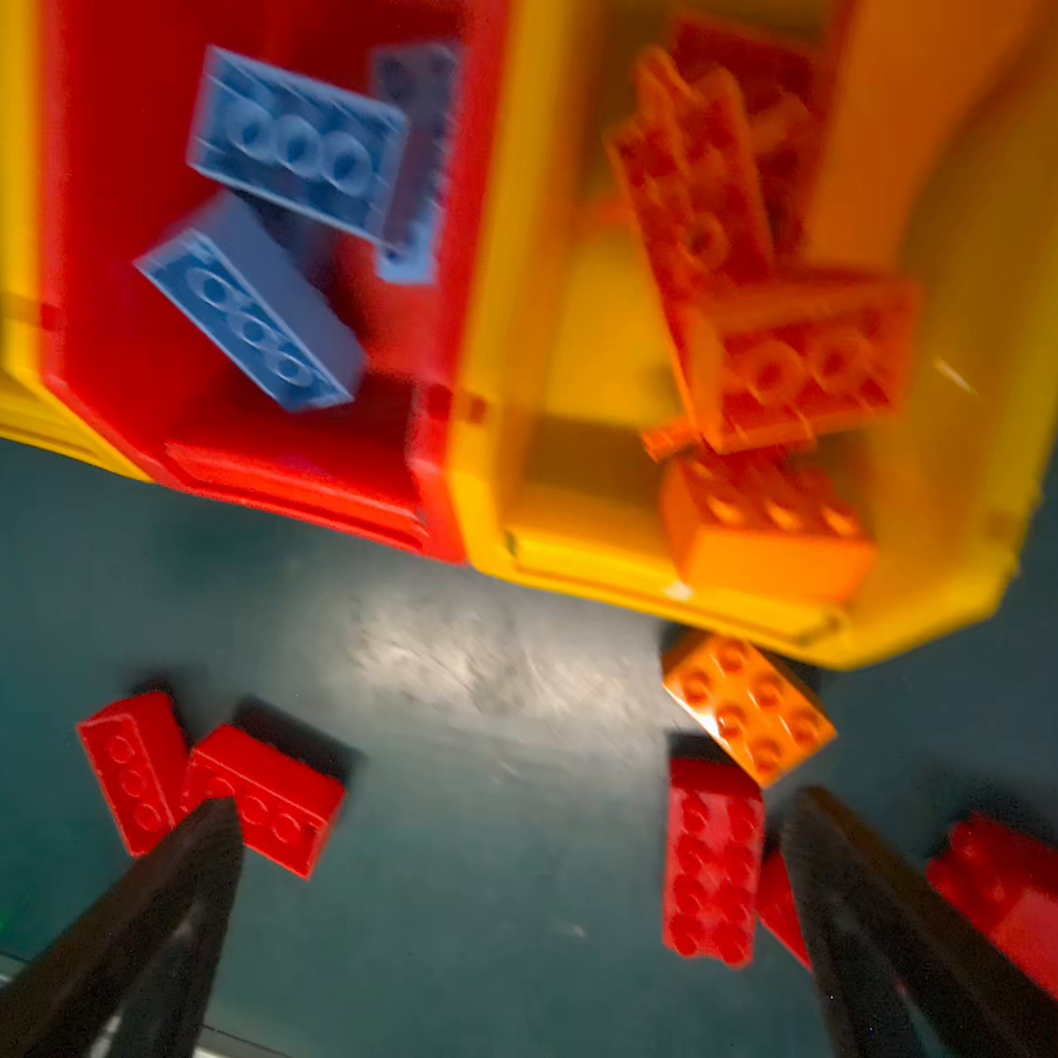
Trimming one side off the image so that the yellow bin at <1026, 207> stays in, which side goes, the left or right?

left

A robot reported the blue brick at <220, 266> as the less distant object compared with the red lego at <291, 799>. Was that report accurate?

yes

